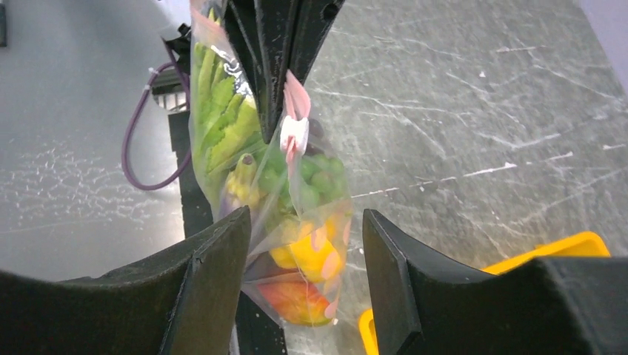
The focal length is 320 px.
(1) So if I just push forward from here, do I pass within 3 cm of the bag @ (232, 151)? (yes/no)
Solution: No
